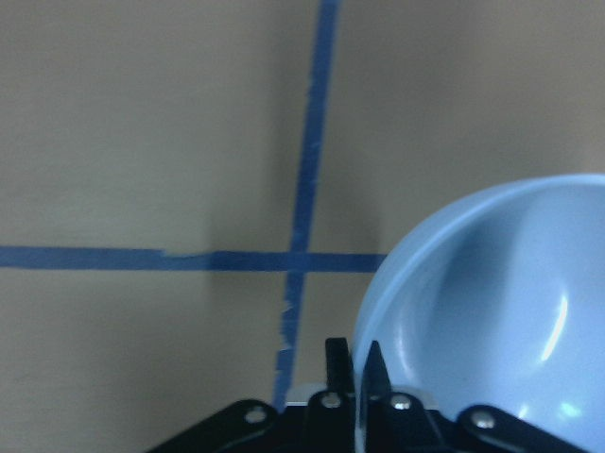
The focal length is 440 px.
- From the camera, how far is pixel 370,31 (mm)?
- About 219 mm.
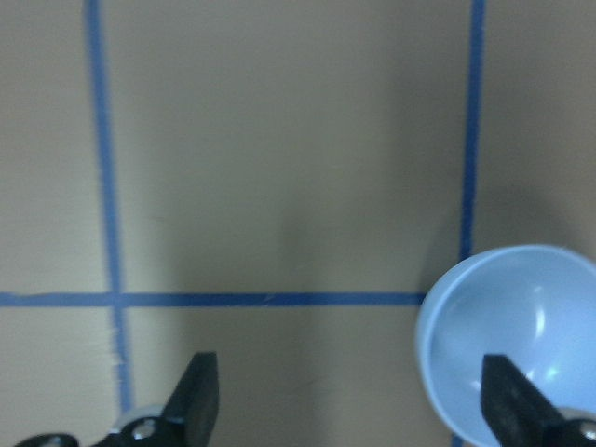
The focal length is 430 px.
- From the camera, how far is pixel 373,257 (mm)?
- About 311 mm.
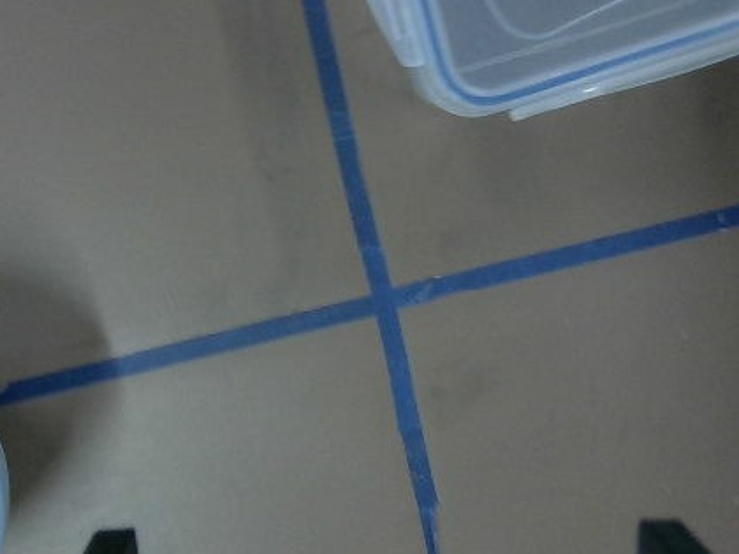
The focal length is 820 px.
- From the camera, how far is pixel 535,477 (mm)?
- About 394 mm.
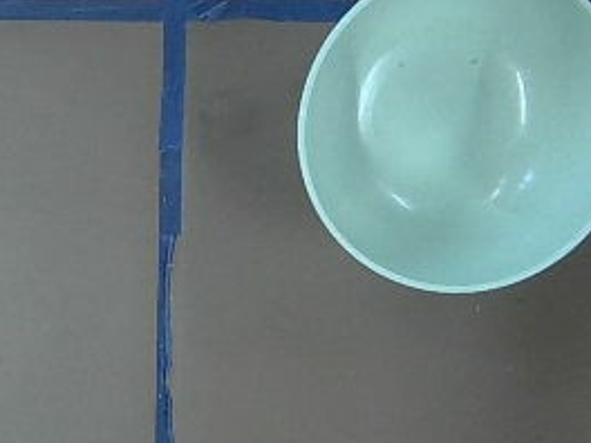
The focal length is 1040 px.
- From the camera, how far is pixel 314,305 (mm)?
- About 491 mm.
